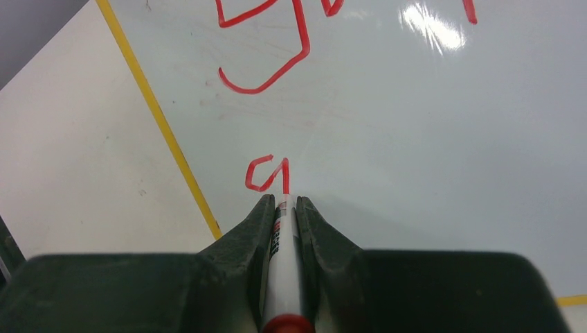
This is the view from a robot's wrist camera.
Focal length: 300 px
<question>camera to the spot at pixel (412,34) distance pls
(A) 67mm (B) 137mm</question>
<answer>B</answer>
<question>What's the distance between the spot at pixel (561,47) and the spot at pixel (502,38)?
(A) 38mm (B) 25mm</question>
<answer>B</answer>
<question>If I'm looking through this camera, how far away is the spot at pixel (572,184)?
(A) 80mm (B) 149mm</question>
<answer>B</answer>
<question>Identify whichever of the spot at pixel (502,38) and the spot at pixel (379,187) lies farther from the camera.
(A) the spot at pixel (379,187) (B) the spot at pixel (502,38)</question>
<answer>A</answer>
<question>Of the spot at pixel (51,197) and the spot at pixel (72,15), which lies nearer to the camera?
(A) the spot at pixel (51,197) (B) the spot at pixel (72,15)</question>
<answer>A</answer>
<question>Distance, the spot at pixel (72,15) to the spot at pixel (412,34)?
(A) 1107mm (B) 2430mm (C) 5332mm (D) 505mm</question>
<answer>D</answer>
